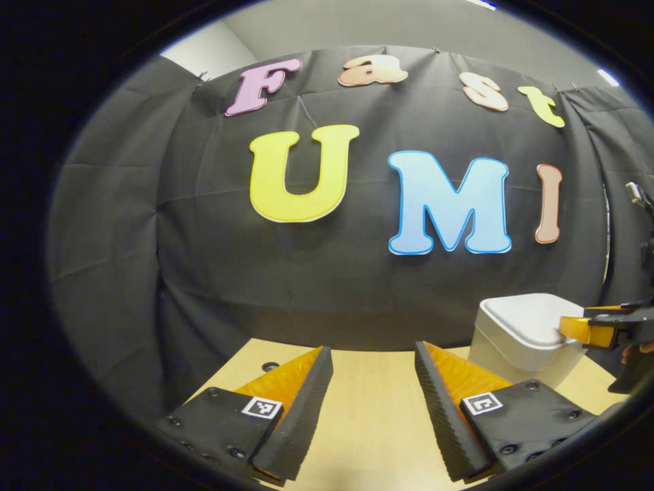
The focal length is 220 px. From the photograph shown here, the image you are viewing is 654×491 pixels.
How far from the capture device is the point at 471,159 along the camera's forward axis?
53.7 cm

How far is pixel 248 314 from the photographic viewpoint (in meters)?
0.693

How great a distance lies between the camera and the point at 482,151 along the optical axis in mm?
527

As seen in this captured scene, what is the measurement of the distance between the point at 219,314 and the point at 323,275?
0.452 m

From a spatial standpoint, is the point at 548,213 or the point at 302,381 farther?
the point at 548,213

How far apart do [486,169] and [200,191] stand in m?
0.990

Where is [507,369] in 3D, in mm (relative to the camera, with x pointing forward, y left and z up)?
(200, -271, -227)

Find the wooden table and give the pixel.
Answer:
(370, 423)

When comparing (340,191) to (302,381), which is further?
(340,191)

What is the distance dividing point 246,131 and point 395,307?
849 millimetres

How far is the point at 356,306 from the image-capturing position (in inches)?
24.77

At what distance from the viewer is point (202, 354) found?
2.491 ft

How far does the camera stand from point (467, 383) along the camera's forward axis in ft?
0.231

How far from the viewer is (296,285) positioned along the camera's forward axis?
0.655m

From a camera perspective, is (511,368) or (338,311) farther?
(338,311)

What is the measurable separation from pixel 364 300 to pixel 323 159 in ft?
1.624

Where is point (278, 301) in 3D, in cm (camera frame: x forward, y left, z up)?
(66.9, 16.2, -20.1)

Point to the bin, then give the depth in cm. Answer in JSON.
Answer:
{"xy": [512, 341], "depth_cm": 20.7}

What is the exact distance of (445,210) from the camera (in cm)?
55.3
